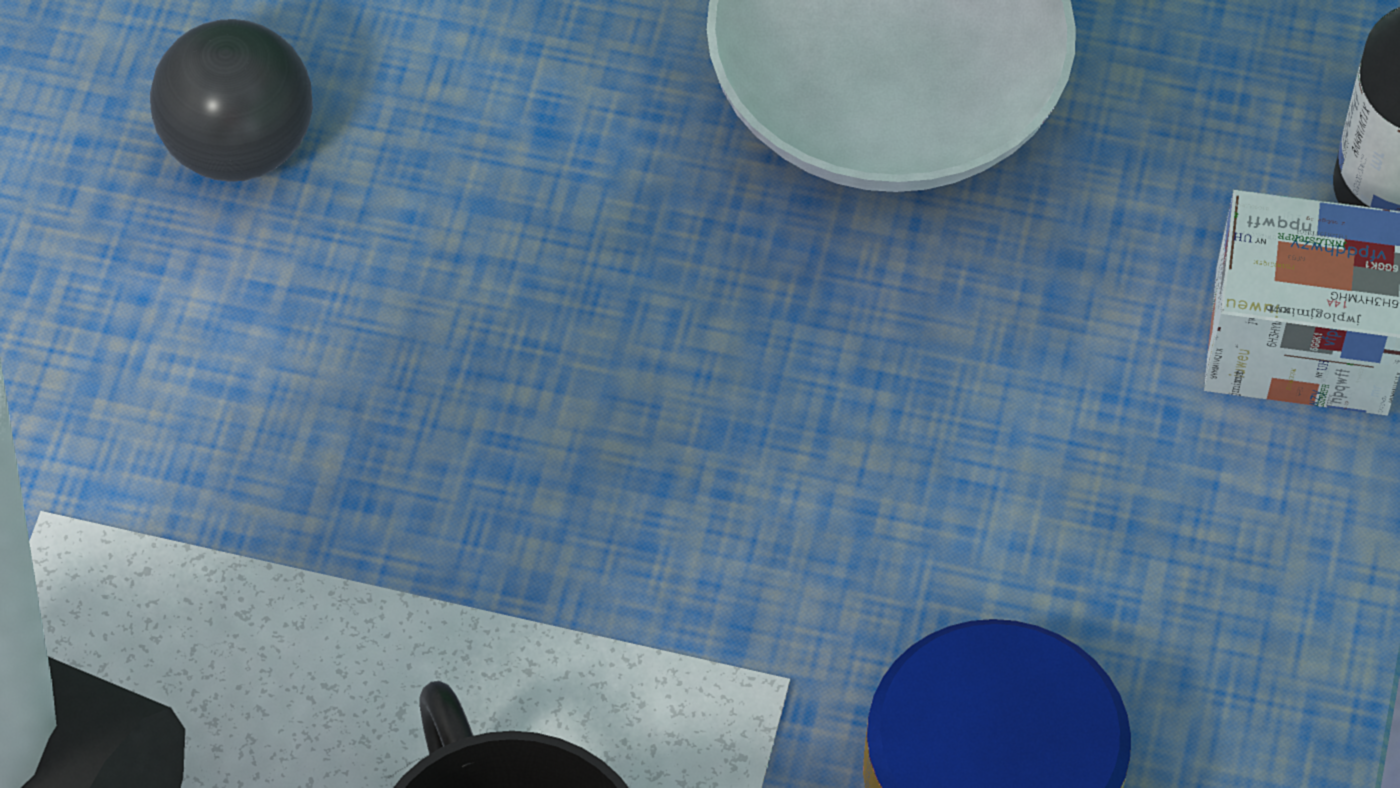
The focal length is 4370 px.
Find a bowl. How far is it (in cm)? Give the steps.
Position in the image: (892, 82)
Endpoints: (726, 96), (1059, 96)
Size in pixels = 1059 - 726 = 333 px
Real size ~ 11.7 cm
Distance from the camera = focal length * real size / size in pixels = 4370 * 11.7 / 333 = 153.5 cm
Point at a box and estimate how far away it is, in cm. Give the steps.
Position in the image: (1307, 304)
Endpoints: (1297, 402), (1323, 201)
Size in pixels = sqrt((1323 - 1297)**2 + (402 - 201)**2) = 203 px
Real size ~ 7.0 cm
Distance from the camera = focal length * real size / size in pixels = 4370 * 7.0 / 203 = 150.7 cm
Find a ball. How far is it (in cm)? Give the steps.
Position in the image: (231, 100)
Endpoints: (174, 42), (288, 157)
Size in pixels = sqrt((288 - 174)**2 + (157 - 42)**2) = 162 px
Real size ~ 5.6 cm
Distance from the camera = focal length * real size / size in pixels = 4370 * 5.6 / 162 = 151.1 cm
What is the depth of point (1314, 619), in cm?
146.2
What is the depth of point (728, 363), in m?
1.51
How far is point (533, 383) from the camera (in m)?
1.51
